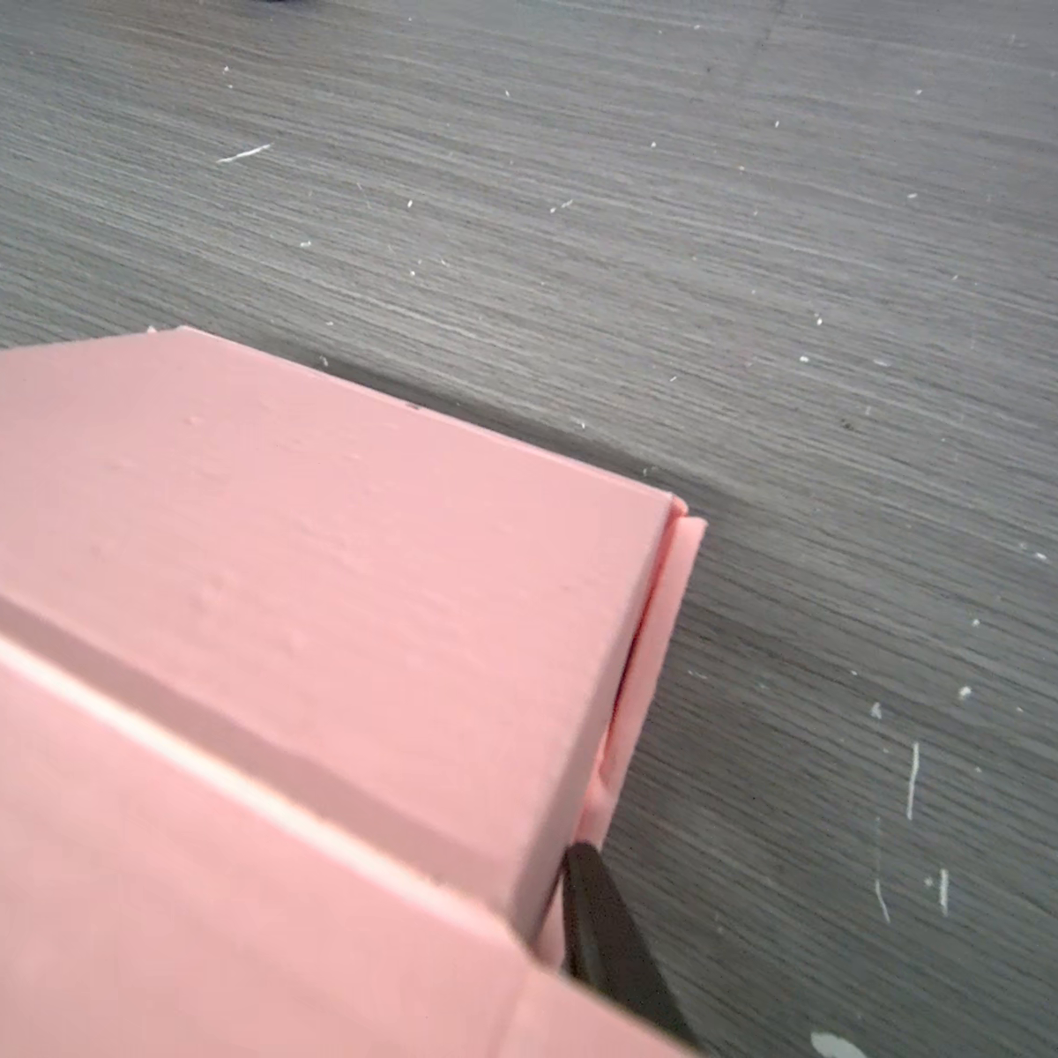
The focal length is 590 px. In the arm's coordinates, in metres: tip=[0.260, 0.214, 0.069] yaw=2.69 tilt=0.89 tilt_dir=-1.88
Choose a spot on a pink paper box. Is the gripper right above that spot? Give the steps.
Pink paper box: pixel (180, 655)
Spot straight below the gripper: (496, 874)
Error right in the image ~ -0.024 m
Error up in the image ~ 0.023 m
Image right, in the arm's axes = (cos(yaw), sin(yaw)) = (cos(2.69), sin(2.69)) = (-0.900, 0.436)
Image up, in the arm's axes = (-sin(yaw), cos(yaw)) = (-0.436, -0.900)
Move = error right * image right + error up * image up = -0.024 * (-0.900, 0.436) + 0.023 * (-0.436, -0.900) = (0.012, -0.031) m
Target = tip + move = (0.260, 0.214) + (0.012, -0.031) = (0.272, 0.183) m
Distance to move = sqrt(0.012**2 + (-0.031)**2) = 0.033 m
Lined up (within 0.02 m)? 0.033 >= 0.02, so no
